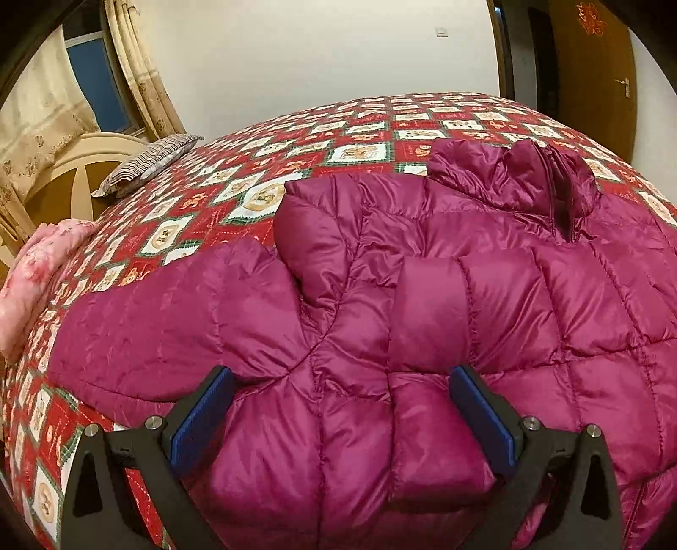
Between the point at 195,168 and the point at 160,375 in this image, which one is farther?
the point at 195,168

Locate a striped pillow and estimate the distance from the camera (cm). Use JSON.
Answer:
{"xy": [148, 161], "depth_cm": 87.2}

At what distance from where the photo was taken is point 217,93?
1.416m

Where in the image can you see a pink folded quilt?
(38, 271)

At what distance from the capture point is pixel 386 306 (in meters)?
0.124

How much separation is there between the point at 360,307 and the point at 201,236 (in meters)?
0.241

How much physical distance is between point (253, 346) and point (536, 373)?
127 mm

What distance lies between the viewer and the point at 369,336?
113 millimetres

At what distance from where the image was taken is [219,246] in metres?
0.178

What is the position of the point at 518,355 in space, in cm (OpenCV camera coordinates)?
(7.7, 2.8, 9.1)

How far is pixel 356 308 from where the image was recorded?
4.92 inches

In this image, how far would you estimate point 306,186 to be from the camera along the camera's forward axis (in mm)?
167

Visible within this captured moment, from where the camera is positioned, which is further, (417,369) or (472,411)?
(417,369)

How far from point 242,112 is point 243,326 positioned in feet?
7.023

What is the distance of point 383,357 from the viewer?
10.7cm

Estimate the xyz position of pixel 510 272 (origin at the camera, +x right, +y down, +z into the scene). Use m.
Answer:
(0.081, -0.009, 0.106)

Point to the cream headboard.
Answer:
(76, 169)

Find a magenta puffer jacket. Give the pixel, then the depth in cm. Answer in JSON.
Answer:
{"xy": [529, 296], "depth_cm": 9.8}

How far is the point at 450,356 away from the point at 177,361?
0.446 ft

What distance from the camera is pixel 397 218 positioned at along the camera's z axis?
168 millimetres

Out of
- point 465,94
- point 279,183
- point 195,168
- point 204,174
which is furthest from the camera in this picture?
point 465,94
